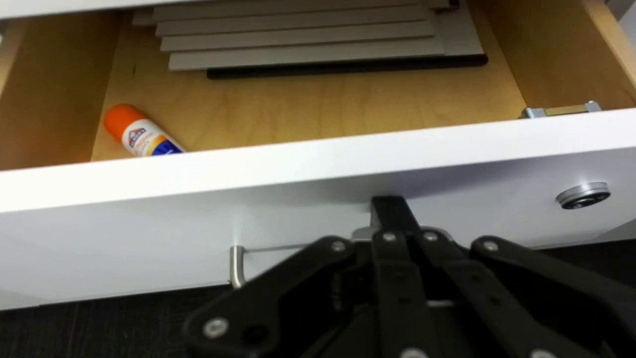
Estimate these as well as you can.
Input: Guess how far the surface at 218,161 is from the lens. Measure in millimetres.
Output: The depth is 150 millimetres.
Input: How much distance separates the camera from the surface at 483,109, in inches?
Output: Depth: 13 inches.
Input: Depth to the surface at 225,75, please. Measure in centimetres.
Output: Close to 34 centimetres.
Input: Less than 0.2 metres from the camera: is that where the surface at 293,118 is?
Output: no
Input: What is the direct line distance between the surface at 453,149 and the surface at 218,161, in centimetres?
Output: Around 10 centimetres.
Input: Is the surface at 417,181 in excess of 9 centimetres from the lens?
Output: yes
